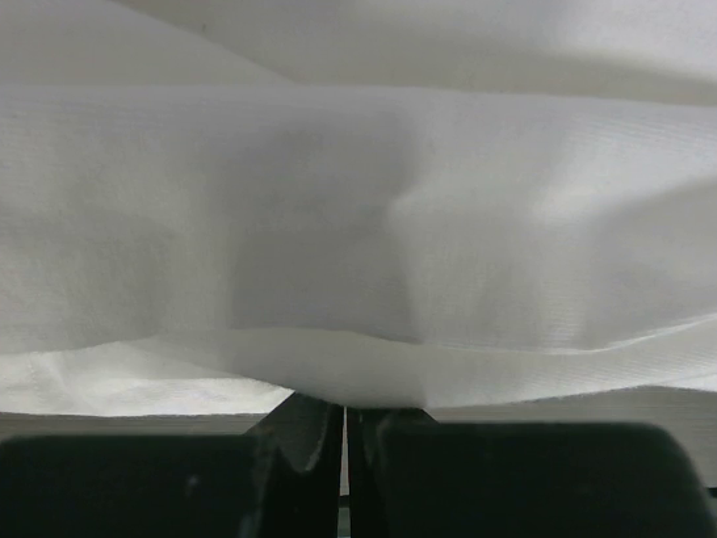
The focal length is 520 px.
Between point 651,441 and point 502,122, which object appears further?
point 502,122

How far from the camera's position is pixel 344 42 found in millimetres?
62

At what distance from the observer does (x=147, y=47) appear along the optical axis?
5.5cm

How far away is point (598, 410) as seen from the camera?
214 millimetres

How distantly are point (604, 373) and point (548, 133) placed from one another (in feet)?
0.155

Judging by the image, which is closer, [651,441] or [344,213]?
[651,441]

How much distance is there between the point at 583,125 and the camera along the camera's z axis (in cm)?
6.6

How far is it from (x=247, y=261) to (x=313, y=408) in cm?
3.4

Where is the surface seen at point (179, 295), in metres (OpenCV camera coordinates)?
(-0.024, 0.004, 0.070)

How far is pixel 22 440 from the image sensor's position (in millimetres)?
33

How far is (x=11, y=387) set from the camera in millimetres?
125

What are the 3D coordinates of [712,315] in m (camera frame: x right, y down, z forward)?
(0.056, 0.007, 0.080)

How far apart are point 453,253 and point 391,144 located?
2.0 centimetres

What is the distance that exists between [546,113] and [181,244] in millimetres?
49

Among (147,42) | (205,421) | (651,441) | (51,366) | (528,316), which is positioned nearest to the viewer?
(651,441)

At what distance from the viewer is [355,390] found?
99 mm

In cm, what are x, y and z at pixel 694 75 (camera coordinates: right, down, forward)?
(4.4, -2.5, 6.7)

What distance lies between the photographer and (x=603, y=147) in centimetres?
6.8

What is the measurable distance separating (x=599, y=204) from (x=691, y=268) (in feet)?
0.064

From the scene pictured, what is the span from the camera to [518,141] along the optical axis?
66 mm

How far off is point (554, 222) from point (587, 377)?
0.032m

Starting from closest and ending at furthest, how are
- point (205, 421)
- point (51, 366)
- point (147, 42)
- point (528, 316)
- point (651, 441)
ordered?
point (651, 441), point (147, 42), point (528, 316), point (51, 366), point (205, 421)
